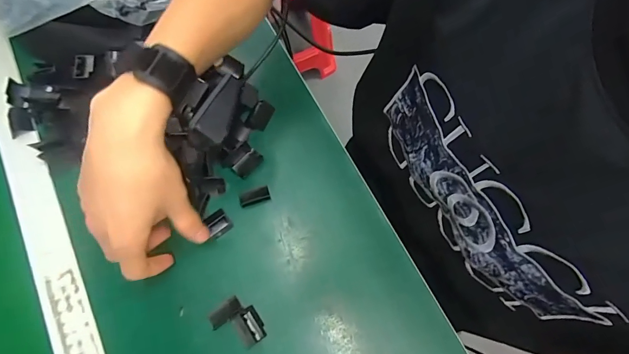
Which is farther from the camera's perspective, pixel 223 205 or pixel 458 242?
pixel 223 205

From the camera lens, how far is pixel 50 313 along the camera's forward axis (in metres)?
0.37

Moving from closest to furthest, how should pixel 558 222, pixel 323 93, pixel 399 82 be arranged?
pixel 558 222 < pixel 399 82 < pixel 323 93

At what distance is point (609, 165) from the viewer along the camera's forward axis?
173 mm

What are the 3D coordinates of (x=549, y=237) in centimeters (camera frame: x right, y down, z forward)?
(14.5, 3.7, 22.0)

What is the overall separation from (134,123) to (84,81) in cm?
20.7

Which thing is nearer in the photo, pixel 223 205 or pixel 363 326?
pixel 363 326

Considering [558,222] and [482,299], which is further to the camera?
[482,299]

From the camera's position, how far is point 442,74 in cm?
25.1

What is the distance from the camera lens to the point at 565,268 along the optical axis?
0.22m

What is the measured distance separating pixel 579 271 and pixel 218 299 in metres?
0.30

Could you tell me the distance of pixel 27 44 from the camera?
16.61 inches

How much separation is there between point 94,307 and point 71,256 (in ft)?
0.19

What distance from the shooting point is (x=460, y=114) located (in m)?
0.24

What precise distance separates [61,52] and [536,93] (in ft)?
1.62

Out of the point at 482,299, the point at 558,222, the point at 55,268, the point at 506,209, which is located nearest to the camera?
the point at 558,222

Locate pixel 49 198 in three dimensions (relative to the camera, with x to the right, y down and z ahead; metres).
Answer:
(-0.279, 0.023, 0.399)

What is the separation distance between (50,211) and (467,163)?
411mm

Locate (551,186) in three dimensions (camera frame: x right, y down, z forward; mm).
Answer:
(138, 5, 207)

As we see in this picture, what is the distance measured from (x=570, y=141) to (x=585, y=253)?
69mm

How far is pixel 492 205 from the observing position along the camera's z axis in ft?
0.83

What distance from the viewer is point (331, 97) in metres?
1.36

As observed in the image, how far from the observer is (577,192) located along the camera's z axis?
193 millimetres
